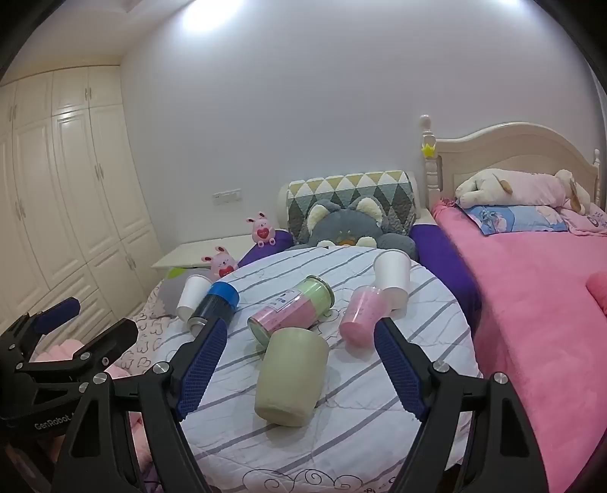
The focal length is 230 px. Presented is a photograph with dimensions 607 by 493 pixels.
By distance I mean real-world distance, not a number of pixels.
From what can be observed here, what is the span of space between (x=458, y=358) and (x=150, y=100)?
89.89 inches

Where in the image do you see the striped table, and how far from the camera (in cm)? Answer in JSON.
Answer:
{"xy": [342, 435], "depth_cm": 19.6}

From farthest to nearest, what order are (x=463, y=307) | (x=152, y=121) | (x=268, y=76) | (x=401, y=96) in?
1. (x=152, y=121)
2. (x=268, y=76)
3. (x=401, y=96)
4. (x=463, y=307)

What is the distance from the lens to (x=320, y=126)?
115.5 cm

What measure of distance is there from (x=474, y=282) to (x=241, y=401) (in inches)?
28.40

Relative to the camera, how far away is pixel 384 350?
104 mm

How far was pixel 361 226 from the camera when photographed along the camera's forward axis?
1017mm

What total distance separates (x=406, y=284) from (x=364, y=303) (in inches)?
3.58

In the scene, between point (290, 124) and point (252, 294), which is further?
point (290, 124)

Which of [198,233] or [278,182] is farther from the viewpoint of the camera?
[198,233]

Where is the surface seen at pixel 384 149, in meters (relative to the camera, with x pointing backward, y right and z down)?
(-1.119, 0.462, -0.601)

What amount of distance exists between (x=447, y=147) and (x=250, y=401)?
1346 millimetres

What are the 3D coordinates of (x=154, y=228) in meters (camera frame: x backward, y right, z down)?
(-1.915, -1.388, -0.296)

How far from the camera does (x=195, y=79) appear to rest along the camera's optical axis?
1142mm

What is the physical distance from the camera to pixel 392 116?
39.81 inches

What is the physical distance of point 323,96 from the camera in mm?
1055

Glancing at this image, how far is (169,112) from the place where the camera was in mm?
1313

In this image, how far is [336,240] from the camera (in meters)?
1.047
